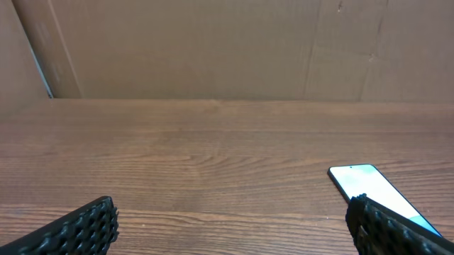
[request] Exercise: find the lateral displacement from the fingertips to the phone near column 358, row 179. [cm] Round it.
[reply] The left/right gap between the gripper fingers and the phone near column 358, row 179 measures 19 centimetres right.
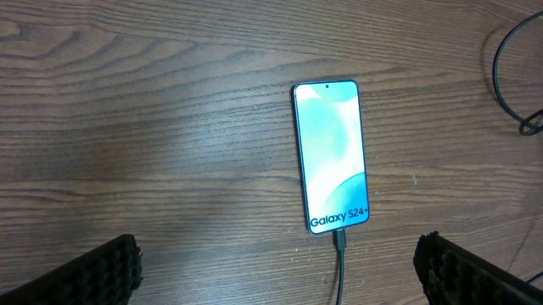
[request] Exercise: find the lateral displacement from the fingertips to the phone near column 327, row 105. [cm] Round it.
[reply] The left/right gap between the gripper fingers and the phone near column 327, row 105 measures 6 centimetres right.
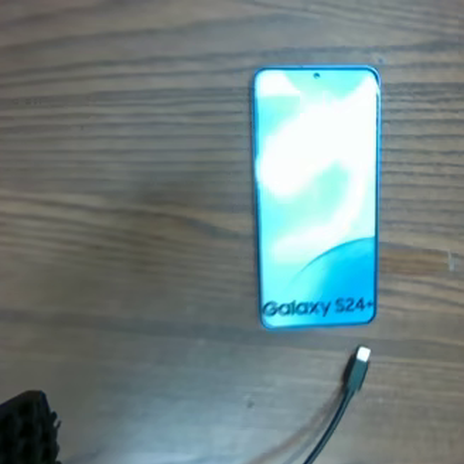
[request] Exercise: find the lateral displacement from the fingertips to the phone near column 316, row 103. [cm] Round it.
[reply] The left/right gap between the gripper fingers and the phone near column 316, row 103 measures 2 centimetres right.
